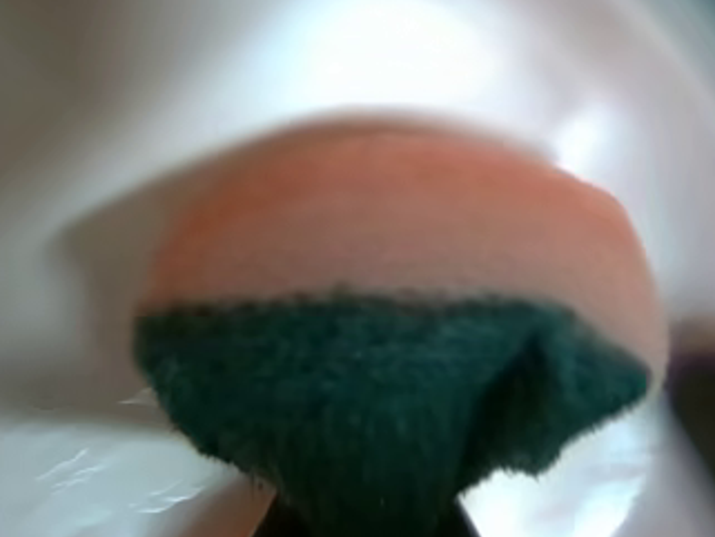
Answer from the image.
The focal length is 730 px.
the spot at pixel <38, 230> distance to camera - 0.078 metres
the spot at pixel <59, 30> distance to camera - 0.070 metres
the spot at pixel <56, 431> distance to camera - 0.090 metres
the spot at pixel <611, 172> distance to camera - 0.094 metres
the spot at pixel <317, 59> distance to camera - 0.078 metres
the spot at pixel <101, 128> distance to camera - 0.075 metres
